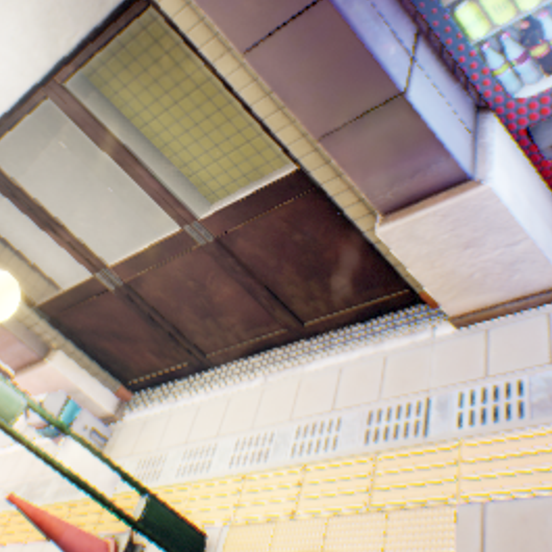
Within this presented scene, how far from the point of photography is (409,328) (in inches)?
170

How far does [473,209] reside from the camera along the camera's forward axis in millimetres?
3435

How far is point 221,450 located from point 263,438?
0.39m

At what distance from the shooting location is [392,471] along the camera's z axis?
3.71 meters

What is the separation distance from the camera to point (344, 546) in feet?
11.8

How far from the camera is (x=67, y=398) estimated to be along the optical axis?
5.75m

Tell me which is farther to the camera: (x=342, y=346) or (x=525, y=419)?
(x=342, y=346)

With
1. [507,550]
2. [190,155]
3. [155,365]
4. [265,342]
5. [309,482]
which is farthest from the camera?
[190,155]

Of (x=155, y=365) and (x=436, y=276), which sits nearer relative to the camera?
(x=436, y=276)

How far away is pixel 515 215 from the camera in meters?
3.41

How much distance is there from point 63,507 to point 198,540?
6.57ft

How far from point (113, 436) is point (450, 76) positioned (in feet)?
13.7

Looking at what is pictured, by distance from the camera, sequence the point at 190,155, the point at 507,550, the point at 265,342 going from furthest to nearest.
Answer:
1. the point at 190,155
2. the point at 265,342
3. the point at 507,550

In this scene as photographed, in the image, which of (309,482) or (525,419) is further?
(309,482)

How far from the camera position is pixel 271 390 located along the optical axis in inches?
192

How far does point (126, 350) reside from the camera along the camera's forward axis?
5.67 m

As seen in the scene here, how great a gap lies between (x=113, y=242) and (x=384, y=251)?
368 cm

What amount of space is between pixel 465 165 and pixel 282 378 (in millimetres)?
2198

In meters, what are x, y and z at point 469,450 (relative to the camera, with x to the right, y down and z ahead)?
(0.92, 0.83, 3.49)

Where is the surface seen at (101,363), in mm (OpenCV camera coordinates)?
(-1570, 751, 5912)

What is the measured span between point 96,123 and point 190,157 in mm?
3890

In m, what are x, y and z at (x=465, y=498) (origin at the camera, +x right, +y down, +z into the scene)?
(0.86, 1.01, 3.34)

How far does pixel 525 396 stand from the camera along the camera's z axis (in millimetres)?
3490
